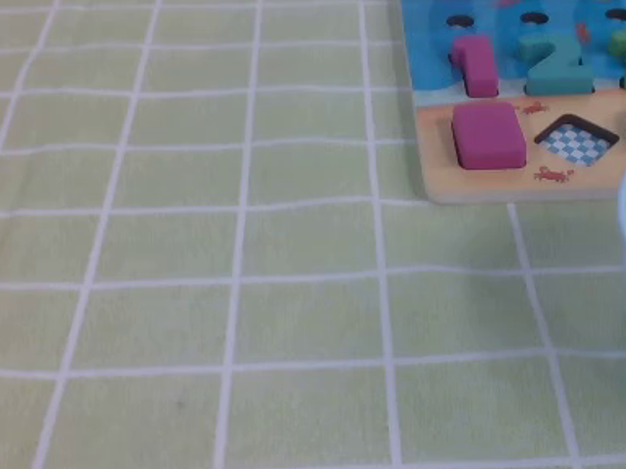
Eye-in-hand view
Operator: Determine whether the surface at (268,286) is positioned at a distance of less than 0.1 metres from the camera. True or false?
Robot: False
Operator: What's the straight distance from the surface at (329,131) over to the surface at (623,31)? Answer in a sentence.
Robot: The direct distance between the surface at (329,131) and the surface at (623,31) works out to 0.13 metres.
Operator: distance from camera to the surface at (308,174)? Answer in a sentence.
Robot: The camera's distance to the surface at (308,174) comes out to 0.36 metres.
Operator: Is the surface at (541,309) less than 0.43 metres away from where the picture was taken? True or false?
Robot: True
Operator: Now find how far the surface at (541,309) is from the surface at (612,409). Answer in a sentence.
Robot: The Euclidean distance from the surface at (612,409) to the surface at (541,309) measures 0.04 metres.
